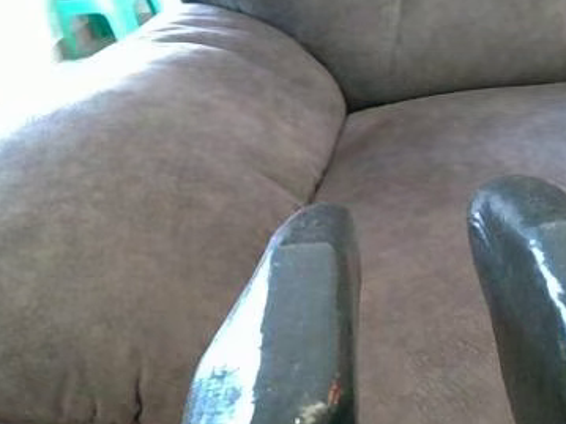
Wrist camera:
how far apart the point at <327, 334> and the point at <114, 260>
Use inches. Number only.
13
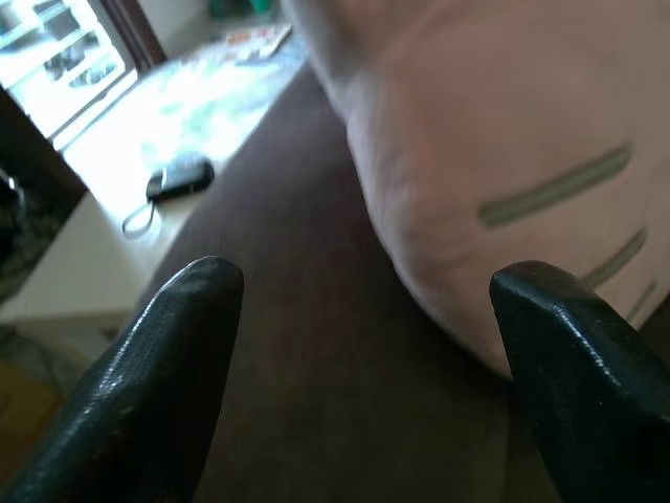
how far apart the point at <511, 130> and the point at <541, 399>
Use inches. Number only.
5
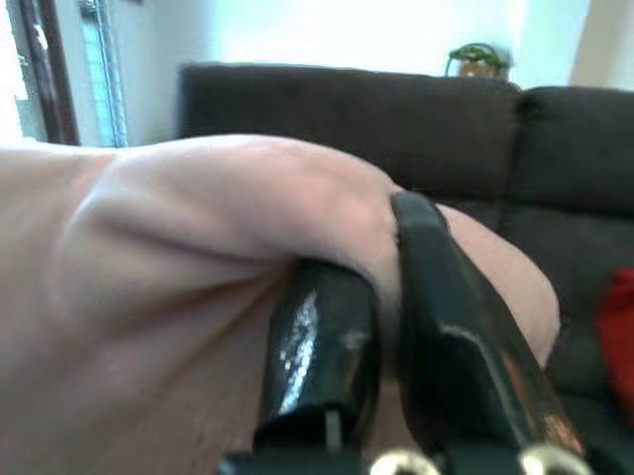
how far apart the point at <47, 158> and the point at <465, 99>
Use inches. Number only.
29
